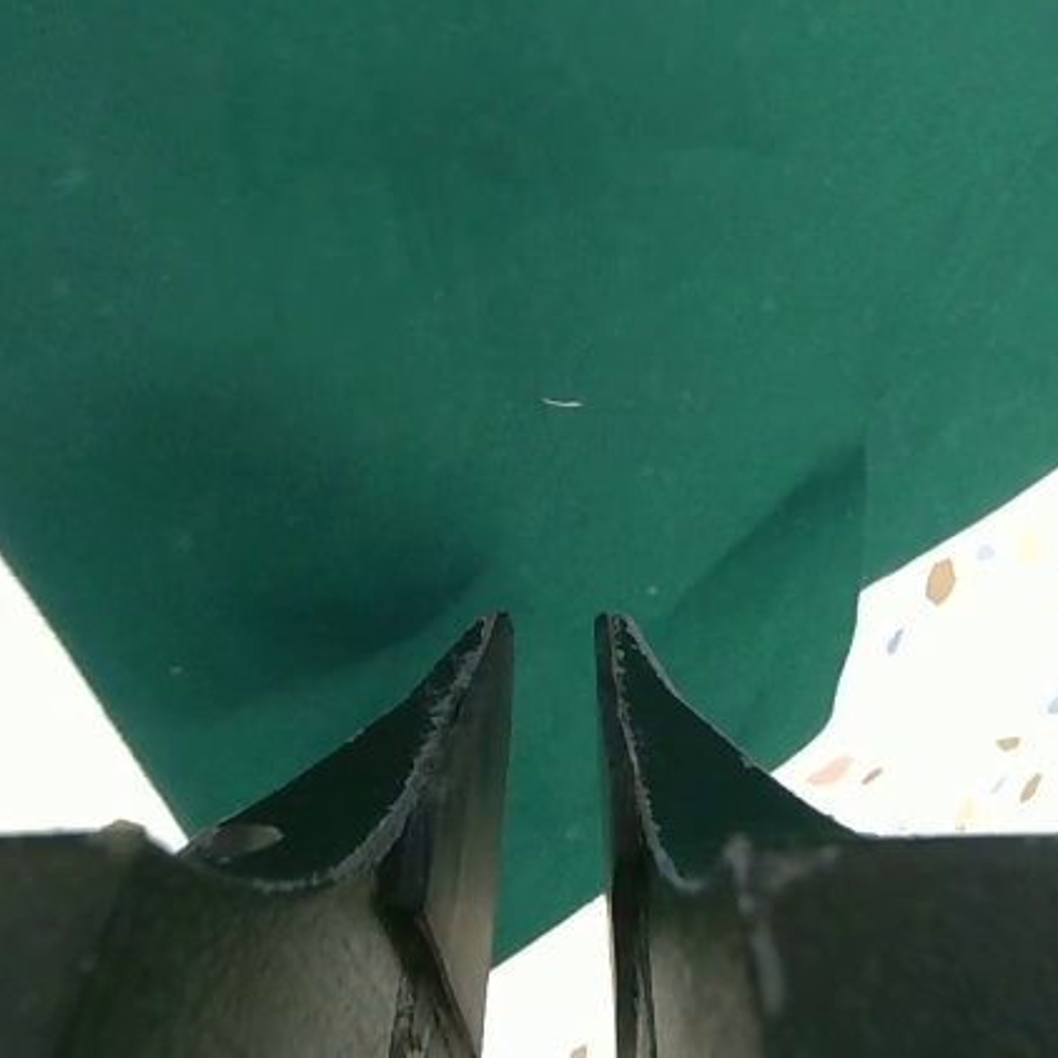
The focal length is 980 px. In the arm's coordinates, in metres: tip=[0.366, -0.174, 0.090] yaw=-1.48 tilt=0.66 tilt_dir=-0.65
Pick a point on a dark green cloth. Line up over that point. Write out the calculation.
Dark green cloth: pixel (234, 186)
Spot straight below the gripper: (489, 553)
Gap right in the picture: about -0.036 m
Gap up in the picture: about 0.064 m
Picture right, in the arm's axes = (cos(yaw), sin(yaw)) = (cos(-1.48), sin(-1.48)) = (0.091, -0.996)
Picture up, in the arm's axes = (-sin(yaw), cos(yaw)) = (0.996, 0.091)
Move = gap right * picture right + gap up * picture up = -0.036 * (0.091, -0.996) + 0.064 * (0.996, 0.091) = (0.060, 0.042) m
Goal = tip + move = (0.366, -0.174) + (0.060, 0.042) = (0.426, -0.132) m
Length of the move = sqrt(0.060^2 + 0.042^2) = 0.073 m
Lined up before moving (within 0.02 m)? 0.073 >= 0.02, so no
